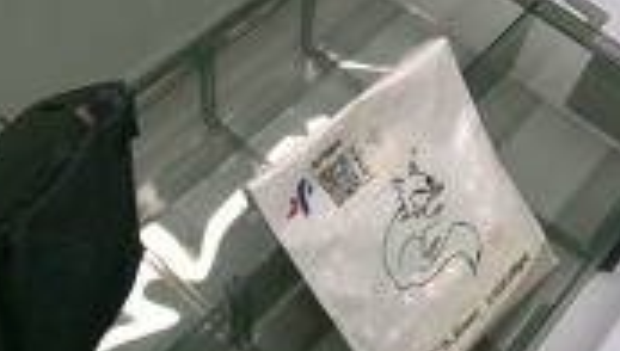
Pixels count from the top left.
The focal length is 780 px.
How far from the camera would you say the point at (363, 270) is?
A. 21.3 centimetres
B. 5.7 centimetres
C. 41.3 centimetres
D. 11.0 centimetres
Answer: A
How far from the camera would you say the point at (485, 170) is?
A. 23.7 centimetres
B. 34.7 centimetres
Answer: A
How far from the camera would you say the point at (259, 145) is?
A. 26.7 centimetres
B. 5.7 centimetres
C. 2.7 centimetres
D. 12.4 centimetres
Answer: A
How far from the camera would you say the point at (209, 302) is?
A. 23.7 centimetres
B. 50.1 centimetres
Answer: A
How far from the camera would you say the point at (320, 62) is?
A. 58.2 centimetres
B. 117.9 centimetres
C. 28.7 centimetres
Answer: C
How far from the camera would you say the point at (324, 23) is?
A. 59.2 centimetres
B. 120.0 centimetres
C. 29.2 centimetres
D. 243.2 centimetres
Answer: C
